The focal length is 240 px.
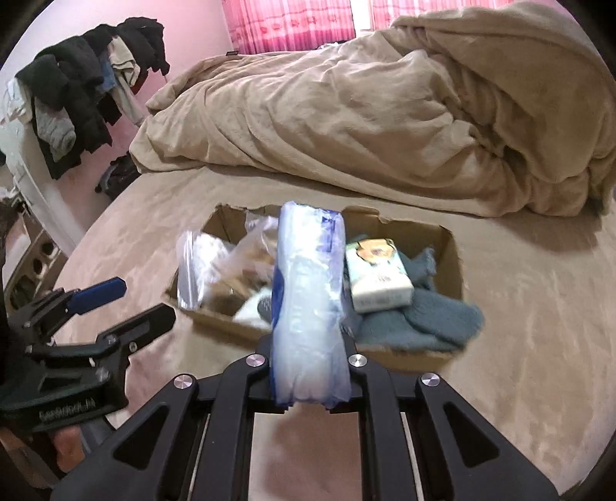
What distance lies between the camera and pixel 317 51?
480mm

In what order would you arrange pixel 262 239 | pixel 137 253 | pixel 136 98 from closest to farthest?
pixel 262 239 < pixel 137 253 < pixel 136 98

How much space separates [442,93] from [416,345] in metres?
0.32

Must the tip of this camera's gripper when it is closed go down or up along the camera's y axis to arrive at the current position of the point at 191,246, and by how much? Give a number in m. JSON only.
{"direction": "up", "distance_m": 0.043}

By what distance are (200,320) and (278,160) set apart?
0.28 metres

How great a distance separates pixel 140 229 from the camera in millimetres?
378

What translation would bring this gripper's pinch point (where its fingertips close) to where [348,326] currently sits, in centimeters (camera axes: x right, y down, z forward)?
(3.1, 1.7, 3.5)

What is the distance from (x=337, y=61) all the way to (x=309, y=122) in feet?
0.77

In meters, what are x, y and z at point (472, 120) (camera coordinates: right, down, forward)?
(0.258, -0.204, 0.253)

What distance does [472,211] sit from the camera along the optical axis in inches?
11.55

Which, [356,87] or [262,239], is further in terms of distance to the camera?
[356,87]

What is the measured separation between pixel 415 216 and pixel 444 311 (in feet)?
0.65

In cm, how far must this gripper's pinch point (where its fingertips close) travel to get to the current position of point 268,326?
4.8

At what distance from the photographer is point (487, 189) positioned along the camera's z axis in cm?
28.0

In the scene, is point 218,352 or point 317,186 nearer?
point 218,352

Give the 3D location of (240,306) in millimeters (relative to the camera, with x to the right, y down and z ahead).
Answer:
(-60, 51, 216)

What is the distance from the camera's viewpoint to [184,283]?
0.18 metres

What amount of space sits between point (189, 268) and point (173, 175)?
43.9 cm

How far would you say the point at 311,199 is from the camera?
1.173 ft

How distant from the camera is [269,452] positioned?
0.15 meters

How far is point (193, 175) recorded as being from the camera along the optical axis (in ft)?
1.57

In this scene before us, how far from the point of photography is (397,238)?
22.0 centimetres

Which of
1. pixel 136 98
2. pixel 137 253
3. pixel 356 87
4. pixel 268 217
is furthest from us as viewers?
pixel 136 98

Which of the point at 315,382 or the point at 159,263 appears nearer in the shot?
the point at 315,382

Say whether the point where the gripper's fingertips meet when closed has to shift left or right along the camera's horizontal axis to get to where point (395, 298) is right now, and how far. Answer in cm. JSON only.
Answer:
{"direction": "right", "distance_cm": 6.7}

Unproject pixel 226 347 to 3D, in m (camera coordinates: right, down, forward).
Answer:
(-0.079, 0.095, 0.217)

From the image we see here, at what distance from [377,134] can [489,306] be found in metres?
0.26
